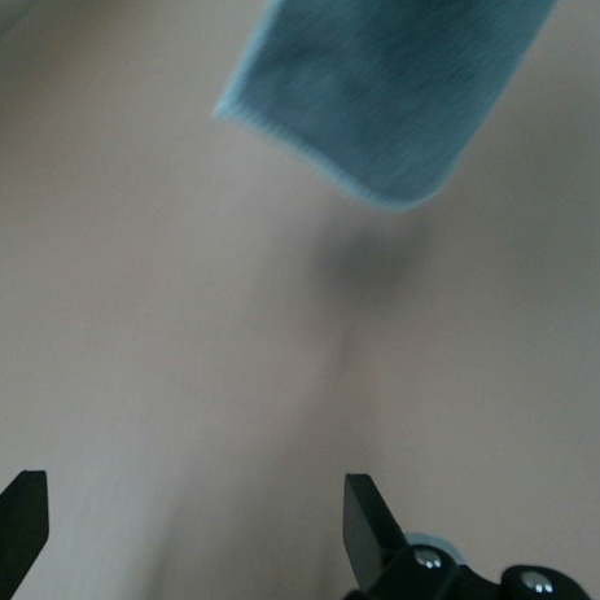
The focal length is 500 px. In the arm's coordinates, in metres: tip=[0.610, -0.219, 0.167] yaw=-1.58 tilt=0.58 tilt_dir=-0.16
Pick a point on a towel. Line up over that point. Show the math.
Towel: pixel (376, 75)
Spot straight below the gripper: (188, 520)
Error right in the image ≈ 0.081 m
Error up in the image ≈ 0.182 m
Image right, in the arm's axes = (cos(yaw), sin(yaw)) = (cos(-1.58), sin(-1.58)) = (-0.009, -1.000)
Image up, in the arm's axes = (-sin(yaw), cos(yaw)) = (1.000, -0.009)
Move = error right * image right + error up * image up = 0.081 * (-0.009, -1.000) + 0.182 * (1.000, -0.009) = (0.181, -0.083) m
New position = tip + move = (0.610, -0.219) + (0.181, -0.083) = (0.791, -0.302) m
Length of the move = sqrt(0.181^2 + (-0.083)^2) = 0.199 m
Lined up before the move (within 0.02 m)? 0.199 >= 0.02, so no
